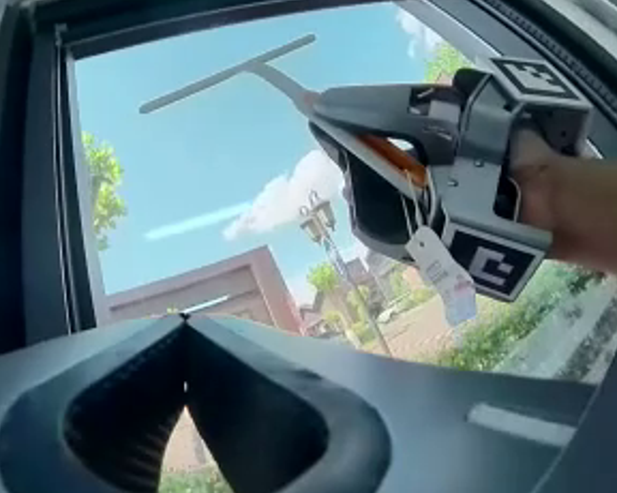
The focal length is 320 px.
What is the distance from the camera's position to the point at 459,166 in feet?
0.607

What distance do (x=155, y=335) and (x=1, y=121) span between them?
0.236 meters

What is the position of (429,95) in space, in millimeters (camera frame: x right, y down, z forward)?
(85, -93, 207)

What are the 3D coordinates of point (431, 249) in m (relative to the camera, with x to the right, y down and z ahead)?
(0.070, 0.003, 0.198)

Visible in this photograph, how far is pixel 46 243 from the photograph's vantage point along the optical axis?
0.542 ft

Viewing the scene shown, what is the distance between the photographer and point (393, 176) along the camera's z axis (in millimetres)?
225

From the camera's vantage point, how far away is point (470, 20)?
564 mm

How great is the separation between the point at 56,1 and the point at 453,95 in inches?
17.53

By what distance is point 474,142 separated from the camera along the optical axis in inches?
7.20

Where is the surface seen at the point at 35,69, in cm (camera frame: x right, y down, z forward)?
(-27.1, -17.4, 21.6)

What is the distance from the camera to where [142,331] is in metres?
0.089

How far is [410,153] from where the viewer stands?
0.226 metres

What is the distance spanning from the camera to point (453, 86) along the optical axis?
0.202m

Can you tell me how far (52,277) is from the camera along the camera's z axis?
0.160 metres
